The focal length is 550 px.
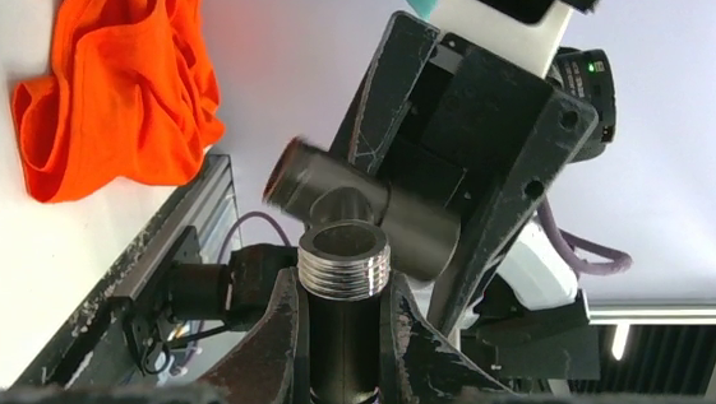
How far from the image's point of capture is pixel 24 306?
0.37 meters

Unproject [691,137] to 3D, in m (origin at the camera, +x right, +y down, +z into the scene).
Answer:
(0.497, -0.097, 0.820)

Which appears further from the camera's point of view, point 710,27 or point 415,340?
point 710,27

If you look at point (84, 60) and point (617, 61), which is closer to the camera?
point (84, 60)

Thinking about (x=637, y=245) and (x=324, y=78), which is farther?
(x=637, y=245)

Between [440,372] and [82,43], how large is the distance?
436mm

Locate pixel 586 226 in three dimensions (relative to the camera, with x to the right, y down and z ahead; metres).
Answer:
(0.371, 0.040, 0.893)

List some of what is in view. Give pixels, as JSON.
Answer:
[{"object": "threaded fitting", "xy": [343, 323]}]

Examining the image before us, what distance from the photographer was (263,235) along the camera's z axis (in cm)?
92.7

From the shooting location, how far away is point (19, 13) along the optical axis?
0.37 meters

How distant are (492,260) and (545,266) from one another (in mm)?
301

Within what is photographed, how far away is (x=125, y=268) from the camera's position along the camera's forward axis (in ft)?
1.72

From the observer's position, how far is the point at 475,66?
0.777 feet

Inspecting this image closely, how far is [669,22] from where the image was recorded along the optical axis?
751mm

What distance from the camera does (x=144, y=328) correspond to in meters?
0.53

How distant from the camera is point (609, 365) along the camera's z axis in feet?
14.04

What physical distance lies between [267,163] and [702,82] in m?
0.65

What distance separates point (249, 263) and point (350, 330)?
48.6cm
